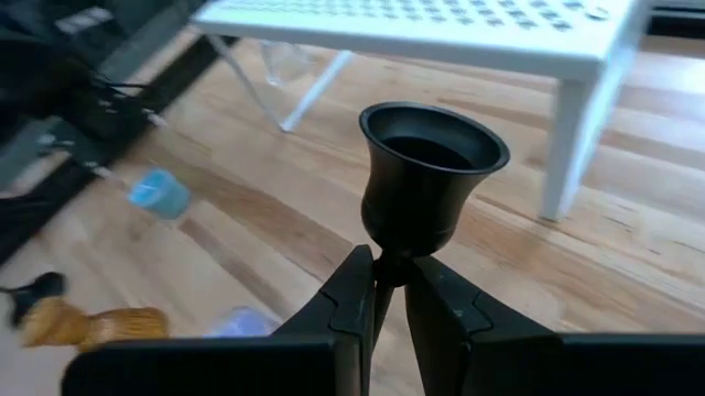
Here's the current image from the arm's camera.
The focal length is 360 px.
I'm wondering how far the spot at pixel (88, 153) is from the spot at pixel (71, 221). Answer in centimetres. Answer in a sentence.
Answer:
That's roughly 10.3 cm.
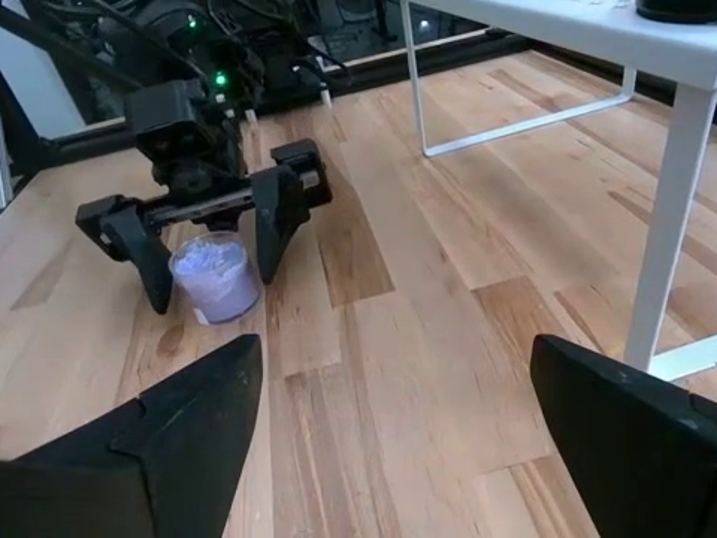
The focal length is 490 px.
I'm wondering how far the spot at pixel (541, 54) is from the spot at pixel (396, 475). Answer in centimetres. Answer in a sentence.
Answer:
That's roughly 64.6 cm.
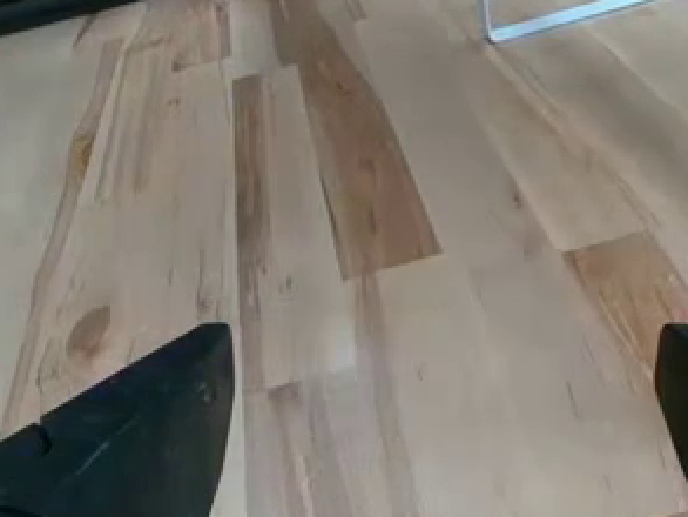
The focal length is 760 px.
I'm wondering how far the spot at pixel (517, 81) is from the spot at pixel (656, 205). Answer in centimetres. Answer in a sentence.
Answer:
That's roughly 13.8 cm.
